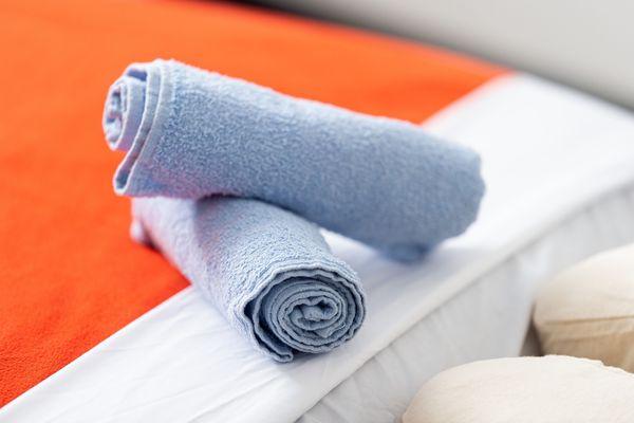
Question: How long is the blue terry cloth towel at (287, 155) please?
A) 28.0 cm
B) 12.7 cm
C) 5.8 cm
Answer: A

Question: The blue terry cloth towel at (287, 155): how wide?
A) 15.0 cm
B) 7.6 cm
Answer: B

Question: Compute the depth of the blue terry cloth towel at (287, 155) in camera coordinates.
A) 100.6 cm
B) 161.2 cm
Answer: A

